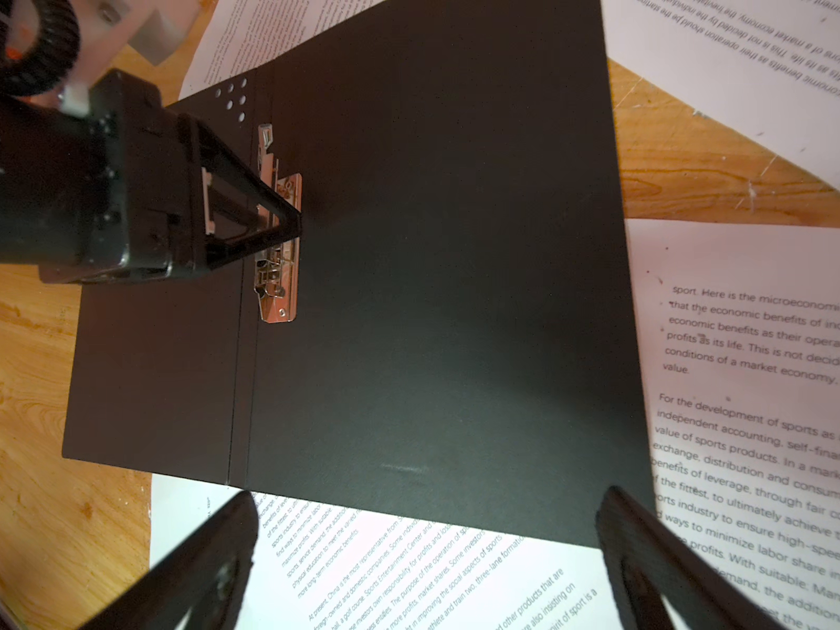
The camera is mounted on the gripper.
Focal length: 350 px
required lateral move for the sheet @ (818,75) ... right
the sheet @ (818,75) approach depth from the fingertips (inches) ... 4
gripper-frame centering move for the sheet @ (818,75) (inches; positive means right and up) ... 6, 4
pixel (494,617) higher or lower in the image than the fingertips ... lower
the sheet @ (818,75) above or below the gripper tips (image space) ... above
